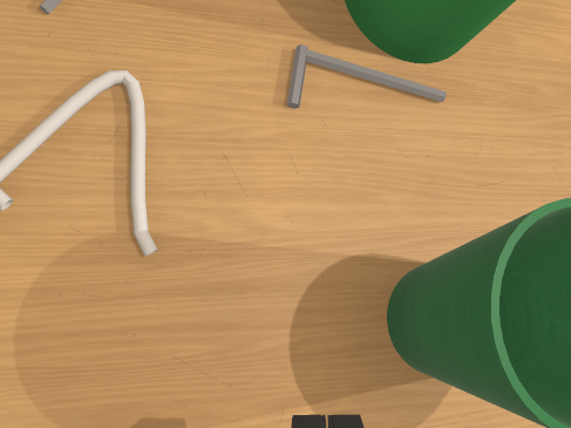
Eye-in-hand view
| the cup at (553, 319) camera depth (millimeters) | 217 |
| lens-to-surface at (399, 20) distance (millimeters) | 252 |
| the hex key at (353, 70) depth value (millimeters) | 263 |
